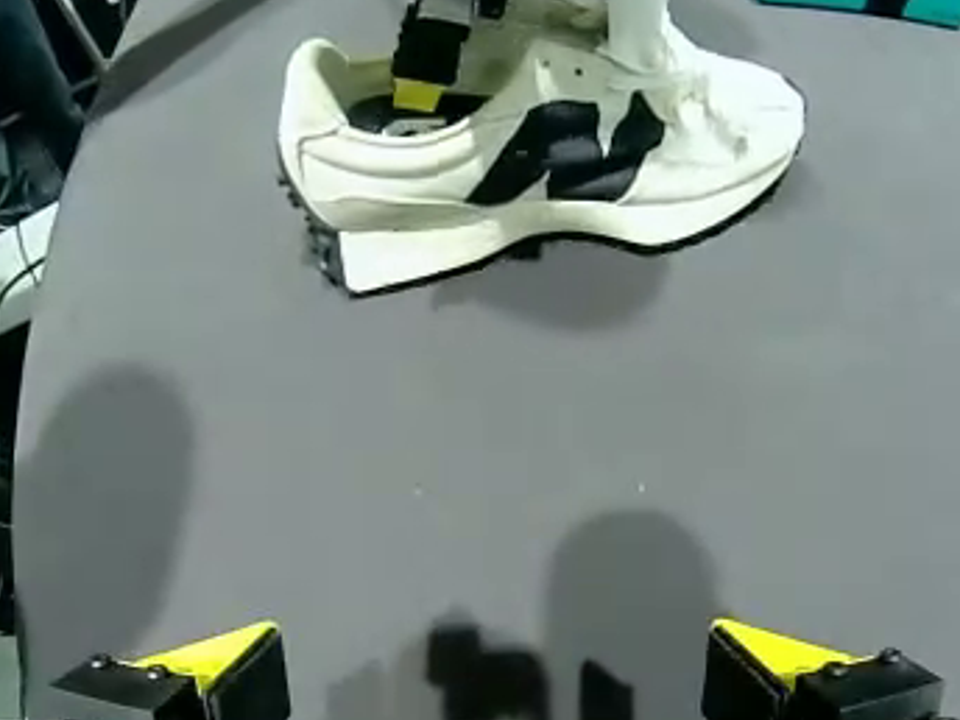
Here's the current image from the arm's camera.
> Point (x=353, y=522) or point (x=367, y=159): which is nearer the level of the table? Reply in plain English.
Of point (x=353, y=522) and point (x=367, y=159), point (x=353, y=522) is lower.
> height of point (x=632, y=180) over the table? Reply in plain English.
Point (x=632, y=180) is 4 cm above the table.
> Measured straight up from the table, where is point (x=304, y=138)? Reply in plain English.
Measured up from the table, point (x=304, y=138) is at 9 cm.
